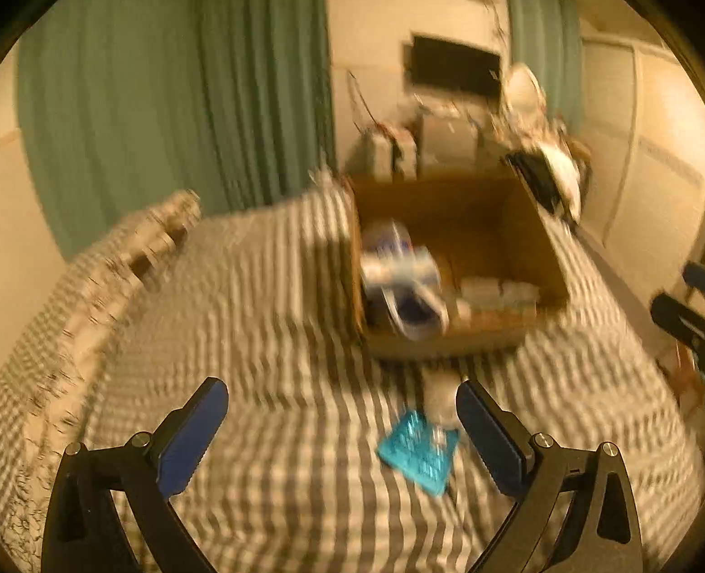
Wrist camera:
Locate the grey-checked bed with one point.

(x=271, y=345)

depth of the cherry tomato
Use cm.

no cherry tomato visible

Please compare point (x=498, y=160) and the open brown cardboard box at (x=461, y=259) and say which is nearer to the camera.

the open brown cardboard box at (x=461, y=259)

